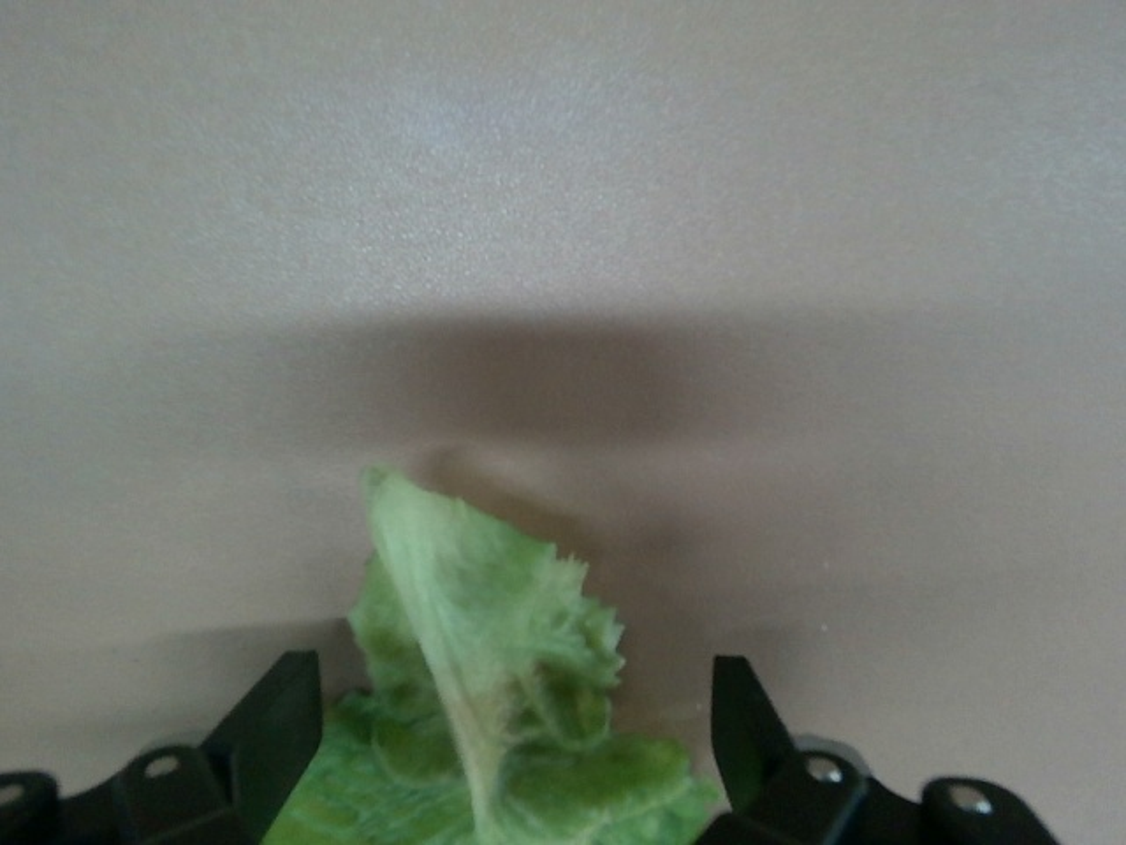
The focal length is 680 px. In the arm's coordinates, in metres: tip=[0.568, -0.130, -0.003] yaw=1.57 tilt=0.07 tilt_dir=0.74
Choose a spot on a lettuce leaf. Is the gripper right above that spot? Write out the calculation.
Lettuce leaf: pixel (482, 743)
Going straight down, the gripper lands at: (522, 673)
Gap right in the image ~ -0.009 m
Gap up in the image ~ -0.006 m
Image right, in the arm's axes = (cos(yaw), sin(yaw)) = (cos(1.57), sin(1.57)) = (0.001, 1.000)
Image up, in the arm's axes = (-sin(yaw), cos(yaw)) = (-1.000, 0.001)
Move = gap right * image right + gap up * image up = -0.009 * (0.001, 1.000) + (-0.006) * (-1.000, 0.001) = (0.006, -0.009) m
Goal = tip + move = (0.568, -0.130) + (0.006, -0.009) = (0.574, -0.139) m
Length of the move = sqrt(0.006**2 + (-0.009)**2) = 0.011 m
Lined up (within 0.02 m)? 0.011 < 0.02, so yes
